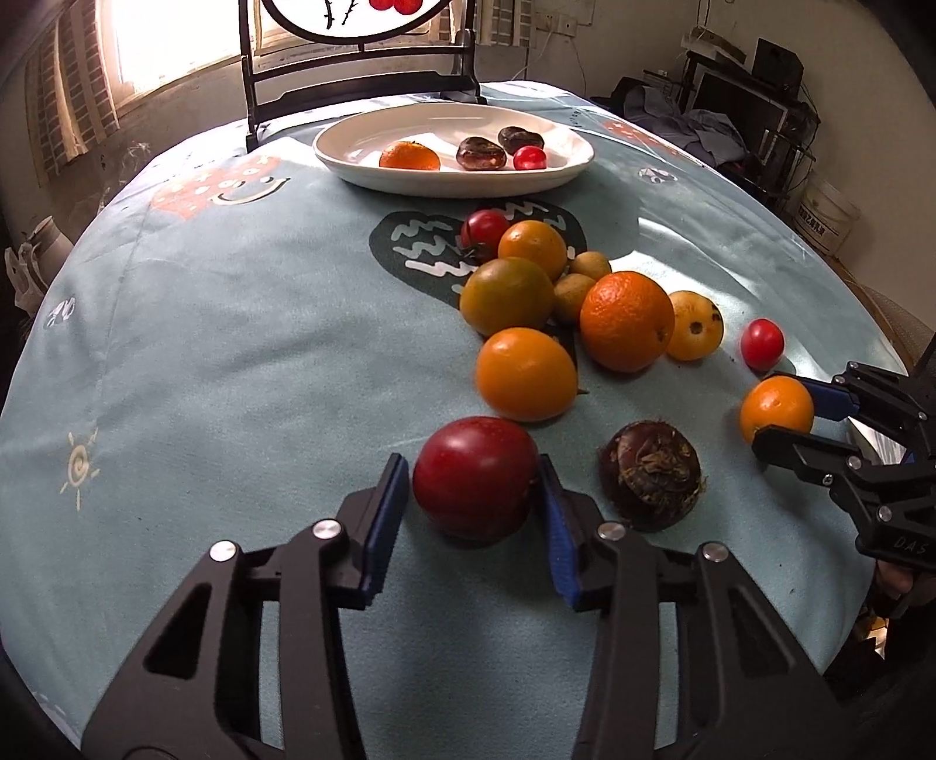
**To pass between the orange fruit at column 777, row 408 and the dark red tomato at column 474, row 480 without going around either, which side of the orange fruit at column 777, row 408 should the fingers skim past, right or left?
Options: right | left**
left

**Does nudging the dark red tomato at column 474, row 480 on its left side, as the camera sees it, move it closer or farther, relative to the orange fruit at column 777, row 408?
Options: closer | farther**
closer

